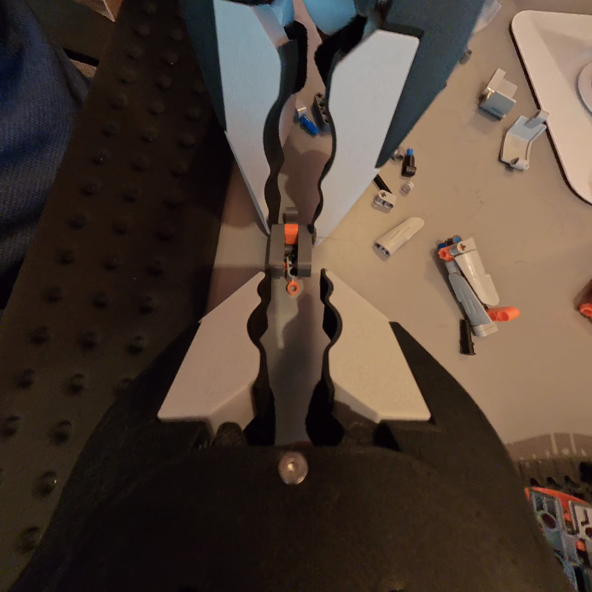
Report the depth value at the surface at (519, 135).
0.217 m.

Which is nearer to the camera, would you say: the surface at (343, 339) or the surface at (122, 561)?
The surface at (122, 561).

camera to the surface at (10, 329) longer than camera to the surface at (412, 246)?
No.

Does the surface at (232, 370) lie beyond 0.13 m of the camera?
No.

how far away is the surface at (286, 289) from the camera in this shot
0.166 m.

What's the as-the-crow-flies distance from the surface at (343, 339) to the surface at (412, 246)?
0.134 m.

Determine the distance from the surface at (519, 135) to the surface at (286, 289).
0.249 m.

